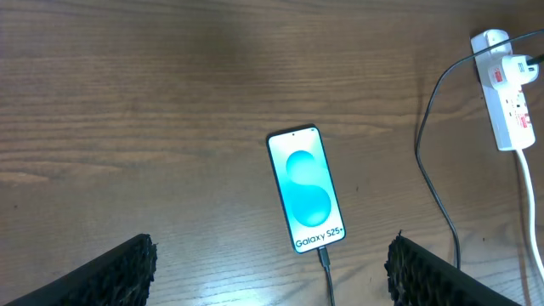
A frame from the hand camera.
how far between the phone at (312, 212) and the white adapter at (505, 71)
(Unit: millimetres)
374
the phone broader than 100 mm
no
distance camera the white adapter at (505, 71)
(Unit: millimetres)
423
